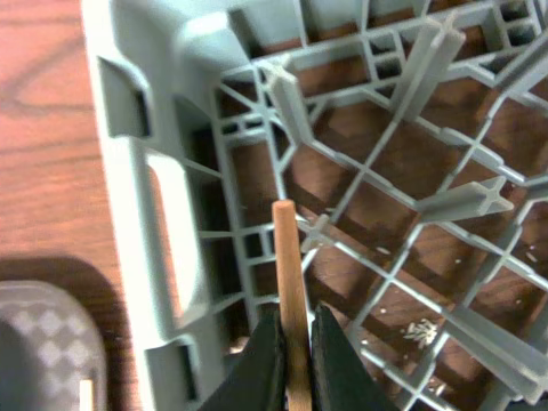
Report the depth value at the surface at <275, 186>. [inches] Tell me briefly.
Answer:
The depth of the surface at <275, 186> is 8.2 in.
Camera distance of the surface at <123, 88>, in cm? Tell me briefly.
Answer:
From where the picture was taken, the surface at <123, 88> is about 13.0 cm away.
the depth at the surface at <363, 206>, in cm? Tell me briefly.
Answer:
The surface at <363, 206> has a depth from the camera of 20.2 cm.
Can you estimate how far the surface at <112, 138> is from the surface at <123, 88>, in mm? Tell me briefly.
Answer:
The distance separating the surface at <123, 88> and the surface at <112, 138> is roughly 22 mm.
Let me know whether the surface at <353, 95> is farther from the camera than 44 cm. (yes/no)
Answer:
no
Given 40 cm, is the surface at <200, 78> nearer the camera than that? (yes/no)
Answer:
yes
